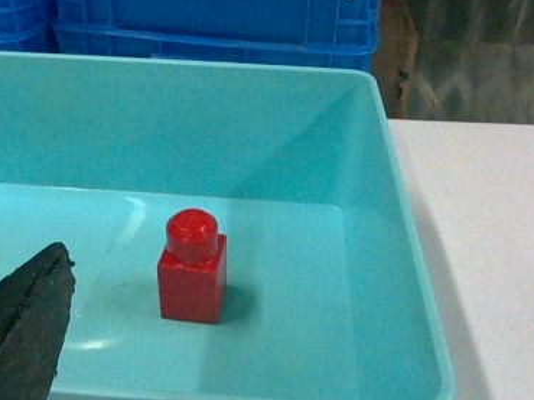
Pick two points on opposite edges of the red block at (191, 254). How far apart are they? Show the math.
Actual size ≈ 6.1 cm
Opposite edges: (191, 208), (191, 321)
Apparent size = 321 − 208 = 113 px
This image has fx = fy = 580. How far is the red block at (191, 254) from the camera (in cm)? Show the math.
Distance = focal length × actual size / apparent size = 580 × 6.1 / 113 = 31.3 cm
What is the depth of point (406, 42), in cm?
88.6
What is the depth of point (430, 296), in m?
0.194
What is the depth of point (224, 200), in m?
0.403
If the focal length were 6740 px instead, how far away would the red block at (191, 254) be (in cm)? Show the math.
Distance = focal length × actual size / apparent size = 6740 × 6.1 / 113 = 363.8 cm
